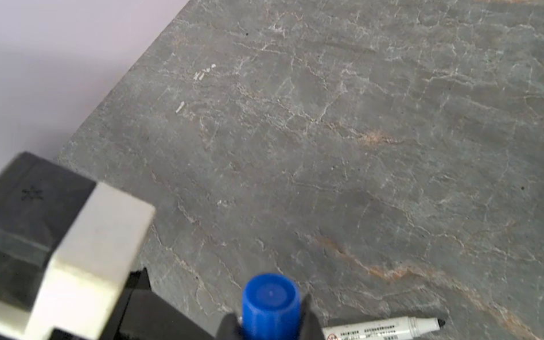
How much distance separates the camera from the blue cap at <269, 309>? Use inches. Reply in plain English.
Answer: Close to 3.4 in.
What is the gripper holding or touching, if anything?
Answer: A blue cylindrical object
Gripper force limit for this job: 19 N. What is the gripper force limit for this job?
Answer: The gripper force limit is 19 N.
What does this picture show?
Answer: A gripper with a blue cylindrical object at its tip is above a grey, veined stone-like surface where a white marker with a black tip lies.
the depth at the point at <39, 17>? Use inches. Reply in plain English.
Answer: Estimated at 21.3 in.
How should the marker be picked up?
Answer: Grip it around the middle of its barrel and keep clear of the black tip.
